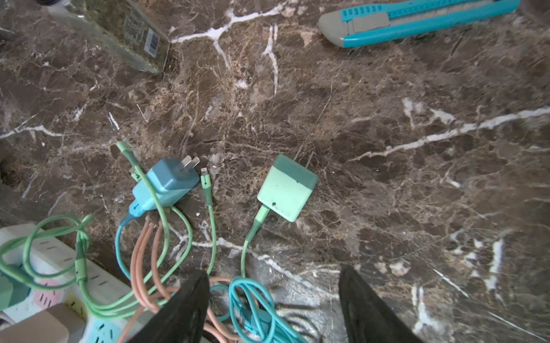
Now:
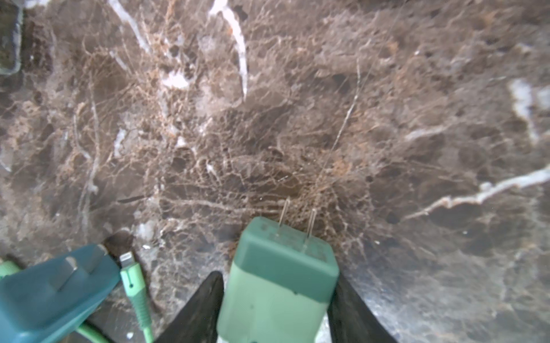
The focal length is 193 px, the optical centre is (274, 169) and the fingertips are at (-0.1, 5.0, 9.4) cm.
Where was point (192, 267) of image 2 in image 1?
[236, 179]
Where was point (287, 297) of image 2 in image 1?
[294, 183]
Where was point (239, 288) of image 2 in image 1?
[272, 176]
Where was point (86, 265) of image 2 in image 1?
[188, 167]
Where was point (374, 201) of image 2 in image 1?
[333, 151]
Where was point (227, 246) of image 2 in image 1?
[256, 169]
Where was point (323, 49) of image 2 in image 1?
[315, 75]
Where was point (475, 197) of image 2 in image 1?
[383, 153]
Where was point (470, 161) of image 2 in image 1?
[382, 135]
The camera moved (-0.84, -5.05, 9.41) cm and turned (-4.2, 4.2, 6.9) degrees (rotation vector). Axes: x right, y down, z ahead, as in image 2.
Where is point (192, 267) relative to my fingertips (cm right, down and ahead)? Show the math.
In image 1: (236, 179)
Lens distortion: small
Corrected for the turn = (236, 179) rotated by (4.2, -4.2, -6.9) degrees = (222, 170)
Shift in y = 170 − 267 = -97 px
Pixels from centre = 170 − 169 = 1 px
Depth = (focal length × move down − pixels from centre × move ahead) ÷ shift = (193 × (-5.05) − 1 × 9.41) ÷ (-97) = (-974.65 − 9.41) ÷ (-97) = -984.06 ÷ (-97) = 10.1 cm
Right of the camera ≈ -4.3 cm
Down from the camera ≈ 4.8 cm
From the fingertips = (right, down, depth) − fingertips = (-4.3, 4.8, 10.1) − (-0.1, 5.0, 9.4) = (-4.2, -0.2, 0.7) cm
Between the fingers? maybe
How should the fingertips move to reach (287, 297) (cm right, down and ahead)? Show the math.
In image 1: (294, 183)
Lens distortion: small
Corrected for the turn = (294, 183) rotated by (4.2, -4.2, -6.9) degrees = (280, 167)
Shift in y = 167 − 297 = -130 px
Pixels from centre = 167 − 169 = -2 px
Depth = (focal length × move down − pixels from centre × move ahead) ÷ shift = (193 × (-5.05) − (-2) × 9.41) ÷ (-130) = (-974.65 − (-18.82)) ÷ (-130) = -955.83 ÷ (-130) = 7.4 cm
Right of the camera ≈ 0.5 cm
Down from the camera ≈ 4.6 cm
From the fingertips = (right, down, depth) − fingertips = (0.5, 4.6, 7.4) − (-0.1, 5.0, 9.4) = (0.6, -0.4, -2.0) cm
Between the fingers? maybe
